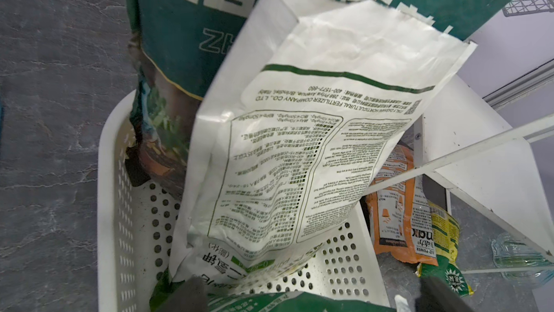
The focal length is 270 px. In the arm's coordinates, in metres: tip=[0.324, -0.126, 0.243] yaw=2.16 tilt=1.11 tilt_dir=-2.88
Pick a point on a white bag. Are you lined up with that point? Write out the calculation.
White bag: pixel (331, 73)
Spot straight below the gripper: (218, 300)
Gap right in the image ~ 0.005 m
Gap up in the image ~ 0.090 m
Image right, in the arm's axes = (cos(yaw), sin(yaw)) = (cos(2.16), sin(2.16)) = (-0.556, 0.831)
Image up, in the arm's axes = (-sin(yaw), cos(yaw)) = (-0.831, -0.556)
Move = gap right * image right + gap up * image up = 0.005 * (-0.556, 0.831) + 0.090 * (-0.831, -0.556) = (-0.078, -0.046) m
Goal = tip + move = (0.324, -0.126) + (-0.078, -0.046) = (0.246, -0.172) m
Length of the move = sqrt((-0.078)**2 + (-0.046)**2) = 0.091 m
Lined up (within 0.02 m)? 0.091 >= 0.02, so no
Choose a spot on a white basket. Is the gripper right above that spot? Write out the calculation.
White basket: pixel (342, 274)
Spot straight below the gripper: (218, 300)
Gap right in the image ~ 0.165 m
Gap up in the image ~ 0.029 m
Image right, in the arm's axes = (cos(yaw), sin(yaw)) = (cos(2.16), sin(2.16)) = (-0.556, 0.831)
Image up, in the arm's axes = (-sin(yaw), cos(yaw)) = (-0.831, -0.556)
Move = gap right * image right + gap up * image up = 0.165 * (-0.556, 0.831) + 0.029 * (-0.831, -0.556) = (-0.116, 0.121) m
Goal = tip + move = (0.324, -0.126) + (-0.116, 0.121) = (0.208, -0.005) m
Length of the move = sqrt((-0.116)**2 + 0.121**2) = 0.168 m
Lined up (within 0.02 m)? 0.168 >= 0.02, so no
